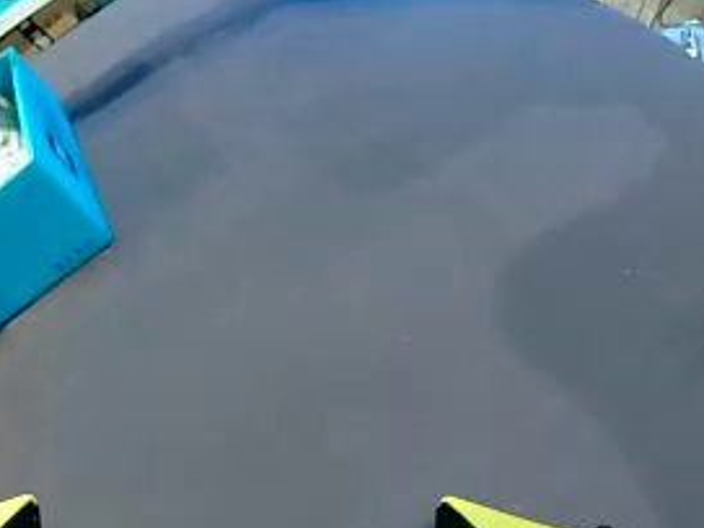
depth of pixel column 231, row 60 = 68.1 cm
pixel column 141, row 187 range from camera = 58.2 cm
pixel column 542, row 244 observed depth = 42.4 cm
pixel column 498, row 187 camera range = 46.4 cm
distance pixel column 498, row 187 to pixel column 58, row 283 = 45.8 cm
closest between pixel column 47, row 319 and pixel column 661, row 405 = pixel column 661, row 405
